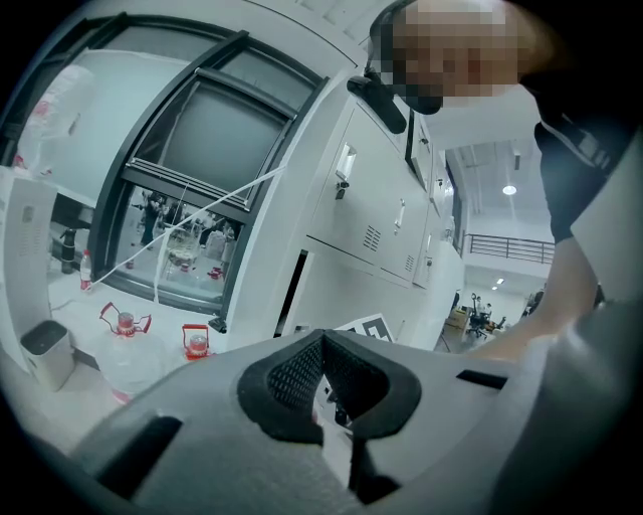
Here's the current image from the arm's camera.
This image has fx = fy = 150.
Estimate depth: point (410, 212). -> 55.6 cm
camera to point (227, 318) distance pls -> 80.7 cm
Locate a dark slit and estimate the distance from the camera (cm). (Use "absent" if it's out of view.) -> (292, 293), 31.4 cm
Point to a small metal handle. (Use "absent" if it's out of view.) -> (346, 164)
